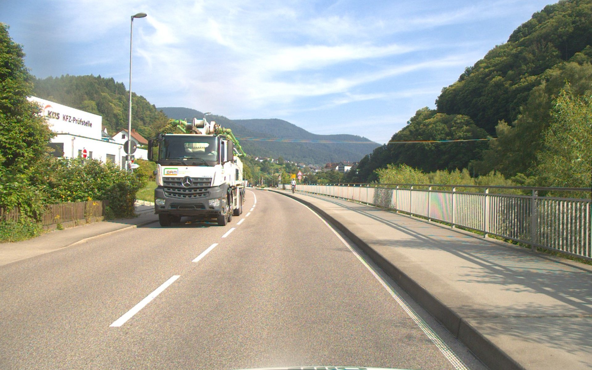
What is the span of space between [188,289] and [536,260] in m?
5.87

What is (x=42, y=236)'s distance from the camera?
13.1 metres

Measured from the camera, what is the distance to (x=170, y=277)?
819cm

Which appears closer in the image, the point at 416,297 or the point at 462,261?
the point at 416,297

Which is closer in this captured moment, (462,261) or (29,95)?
(462,261)

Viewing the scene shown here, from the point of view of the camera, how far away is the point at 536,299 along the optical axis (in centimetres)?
575

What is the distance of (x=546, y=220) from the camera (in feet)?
30.7

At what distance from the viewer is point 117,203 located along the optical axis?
19.5 meters

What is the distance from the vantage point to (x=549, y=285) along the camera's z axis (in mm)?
6539

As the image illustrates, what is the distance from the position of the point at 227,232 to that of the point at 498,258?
877cm

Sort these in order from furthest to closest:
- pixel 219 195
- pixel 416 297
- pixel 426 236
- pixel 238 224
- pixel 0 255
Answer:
pixel 238 224 > pixel 219 195 > pixel 426 236 > pixel 0 255 > pixel 416 297

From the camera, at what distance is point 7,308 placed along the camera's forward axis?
6095mm

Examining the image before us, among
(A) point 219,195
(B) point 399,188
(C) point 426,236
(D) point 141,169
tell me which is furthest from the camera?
(D) point 141,169

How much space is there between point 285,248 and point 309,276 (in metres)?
3.55

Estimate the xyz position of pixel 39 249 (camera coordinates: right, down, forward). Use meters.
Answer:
(-5.97, 1.47, 11.36)

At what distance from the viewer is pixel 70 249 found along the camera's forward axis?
38.2ft

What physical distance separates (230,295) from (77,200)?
14.7 metres

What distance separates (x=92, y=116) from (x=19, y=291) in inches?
1692

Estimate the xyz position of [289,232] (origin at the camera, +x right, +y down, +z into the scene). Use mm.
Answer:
(-354, 1510, 15657)

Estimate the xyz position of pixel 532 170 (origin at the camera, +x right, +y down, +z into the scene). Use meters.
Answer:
(4.82, -0.23, 10.36)

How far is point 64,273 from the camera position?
333 inches

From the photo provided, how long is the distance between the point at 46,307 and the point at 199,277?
248 centimetres

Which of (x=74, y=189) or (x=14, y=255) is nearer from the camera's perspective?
(x=14, y=255)
